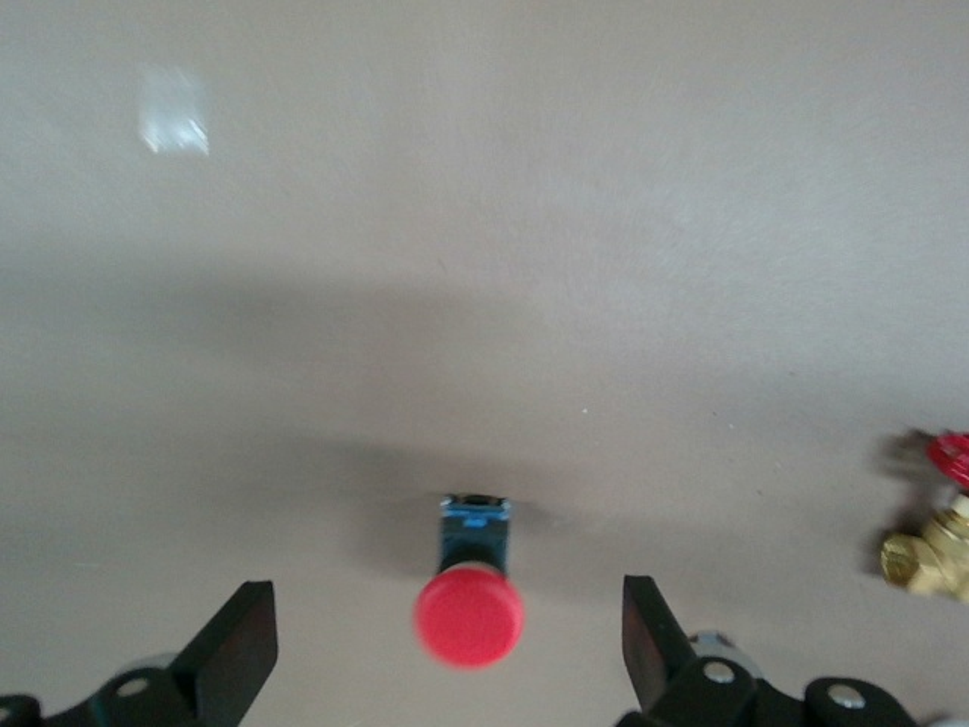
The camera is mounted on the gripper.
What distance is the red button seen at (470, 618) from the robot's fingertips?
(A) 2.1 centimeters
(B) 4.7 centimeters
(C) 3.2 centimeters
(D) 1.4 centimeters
(B) 4.7 centimeters
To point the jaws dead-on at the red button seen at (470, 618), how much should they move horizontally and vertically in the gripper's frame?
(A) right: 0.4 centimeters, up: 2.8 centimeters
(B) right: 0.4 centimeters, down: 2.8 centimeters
(B) right: 0.4 centimeters, down: 2.8 centimeters
